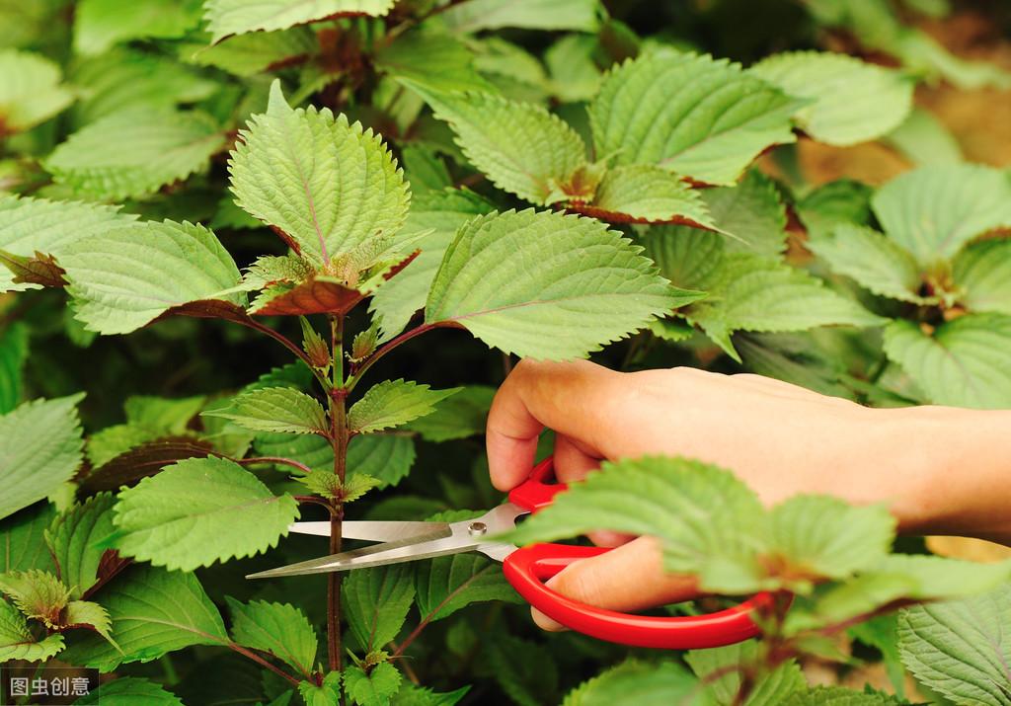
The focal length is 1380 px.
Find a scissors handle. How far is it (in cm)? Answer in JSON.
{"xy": [601, 619], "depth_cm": 45.6}
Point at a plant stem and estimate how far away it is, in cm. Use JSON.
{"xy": [339, 469], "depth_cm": 48.7}
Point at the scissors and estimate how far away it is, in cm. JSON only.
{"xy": [529, 570], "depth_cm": 48.7}
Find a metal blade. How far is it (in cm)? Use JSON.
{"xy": [410, 547], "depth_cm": 51.1}
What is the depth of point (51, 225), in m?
0.519
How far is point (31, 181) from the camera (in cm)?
64.8
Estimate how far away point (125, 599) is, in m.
0.511
